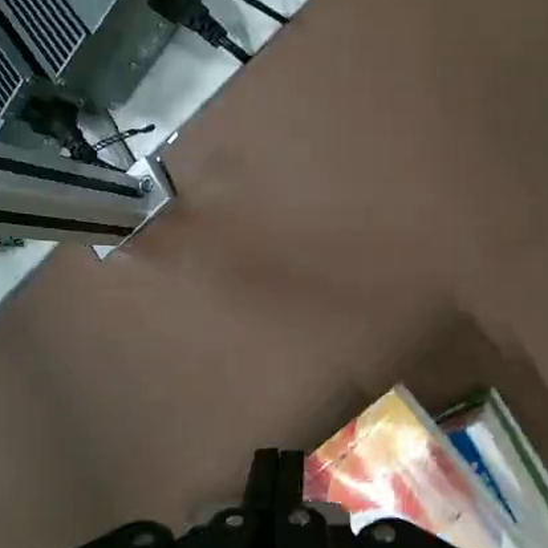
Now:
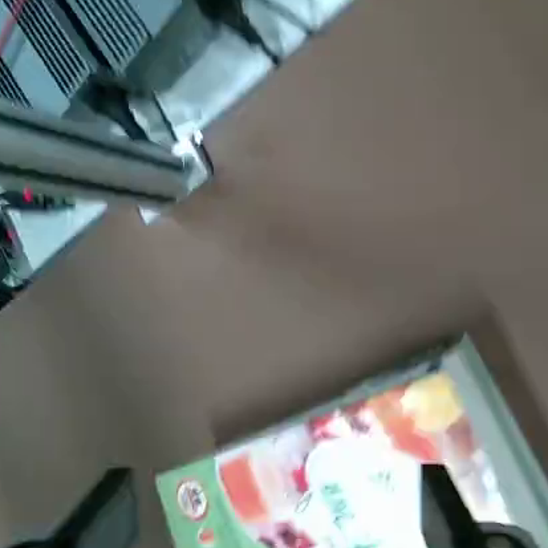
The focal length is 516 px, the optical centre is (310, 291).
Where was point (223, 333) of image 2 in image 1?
[196, 387]
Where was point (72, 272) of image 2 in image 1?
[22, 320]
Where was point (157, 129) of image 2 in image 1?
[112, 149]
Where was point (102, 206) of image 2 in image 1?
[53, 242]
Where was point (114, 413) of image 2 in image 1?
[74, 485]
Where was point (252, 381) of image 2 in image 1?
[233, 445]
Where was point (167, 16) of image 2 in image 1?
[107, 10]
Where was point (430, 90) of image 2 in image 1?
[431, 80]
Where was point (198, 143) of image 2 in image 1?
[157, 162]
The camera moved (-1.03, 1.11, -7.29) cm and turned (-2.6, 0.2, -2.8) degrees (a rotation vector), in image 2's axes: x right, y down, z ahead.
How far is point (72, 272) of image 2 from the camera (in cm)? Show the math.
Same point in image 1: (22, 320)
Lens distortion: small
With the camera's turn undone = (22, 320) rotated by (2.6, -0.2, 2.8) degrees = (19, 282)
Disparity in x = 19 − 72 = -53 px
Pixels from centre = 19 − 310 = -291 px
Depth = (focal length × move right − pixels from centre × move ahead) ÷ disparity = (516 × (-1.03) − (-291) × (-7.29)) ÷ (-53) = (-531.48 − 2121.39) ÷ (-53) = -2652.87 ÷ (-53) = 50.1 cm
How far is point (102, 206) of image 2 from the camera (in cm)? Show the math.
Same point in image 1: (53, 242)
Lens distortion: small
With the camera's turn undone = (53, 242) rotated by (2.6, -0.2, 2.8) degrees = (53, 205)
Disparity in x = 53 − 102 = -49 px
Pixels from centre = 53 − 310 = -257 px
Depth = (focal length × move right − pixels from centre × move ahead) ÷ disparity = (516 × (-1.03) − (-257) × (-7.29)) ÷ (-49) = (-531.48 − 1873.53) ÷ (-49) = -2405.01 ÷ (-49) = 49.1 cm
